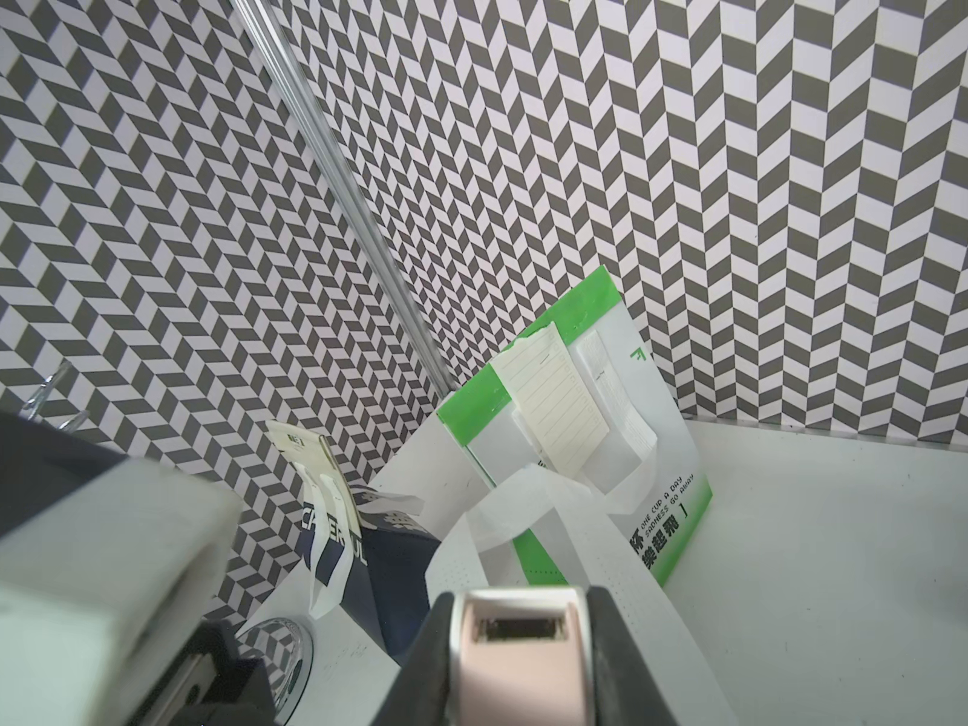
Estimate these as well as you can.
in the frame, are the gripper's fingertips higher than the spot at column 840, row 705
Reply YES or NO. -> YES.
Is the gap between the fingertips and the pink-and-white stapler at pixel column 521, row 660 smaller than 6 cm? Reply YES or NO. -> YES
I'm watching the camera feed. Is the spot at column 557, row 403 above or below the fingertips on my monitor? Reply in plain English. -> The spot at column 557, row 403 appears above the fingertips in the image.
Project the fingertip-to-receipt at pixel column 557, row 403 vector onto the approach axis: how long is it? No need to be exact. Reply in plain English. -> Approx. 23 cm.
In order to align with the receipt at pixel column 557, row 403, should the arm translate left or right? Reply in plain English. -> Right, I think.
